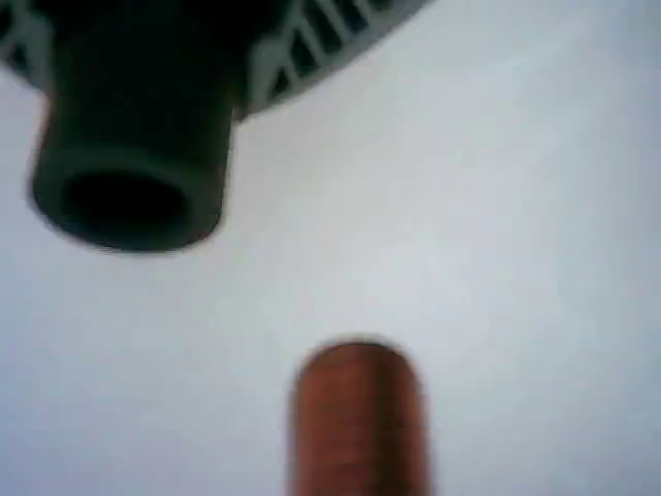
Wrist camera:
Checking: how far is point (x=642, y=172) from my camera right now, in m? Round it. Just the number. 0.28
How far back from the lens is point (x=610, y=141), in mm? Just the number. 285
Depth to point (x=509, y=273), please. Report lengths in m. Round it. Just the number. 0.25
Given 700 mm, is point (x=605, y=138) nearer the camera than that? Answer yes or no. yes
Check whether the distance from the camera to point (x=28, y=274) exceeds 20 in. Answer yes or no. no
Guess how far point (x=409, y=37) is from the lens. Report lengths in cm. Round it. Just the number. 30
